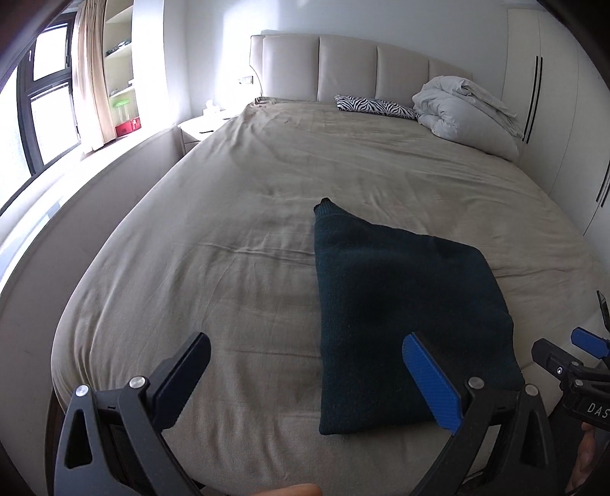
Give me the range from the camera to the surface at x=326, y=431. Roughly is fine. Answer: 15 centimetres
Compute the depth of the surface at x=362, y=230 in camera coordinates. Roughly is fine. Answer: 31 centimetres
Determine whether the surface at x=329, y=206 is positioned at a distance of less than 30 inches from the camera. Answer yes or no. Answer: yes
